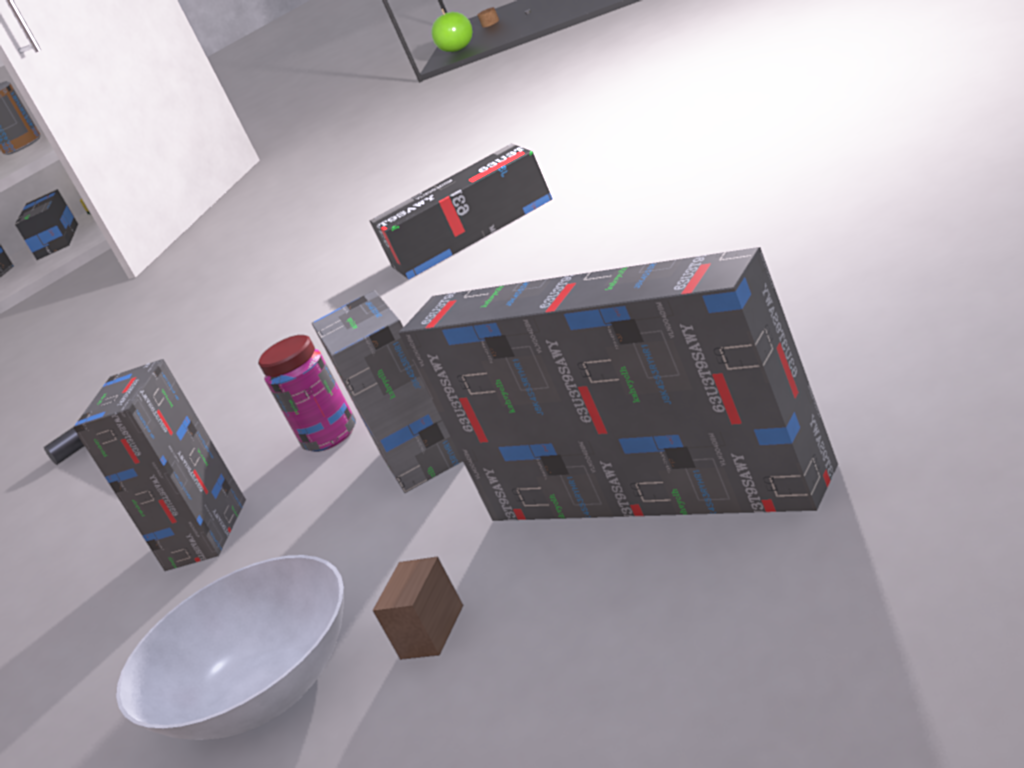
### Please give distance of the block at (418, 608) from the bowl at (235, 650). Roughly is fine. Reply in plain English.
That's roughly 0.2 meters.

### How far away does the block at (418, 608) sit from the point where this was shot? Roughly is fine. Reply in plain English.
Around 1.0 meters.

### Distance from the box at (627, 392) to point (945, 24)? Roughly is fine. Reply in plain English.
Estimated: 1.0 meters.

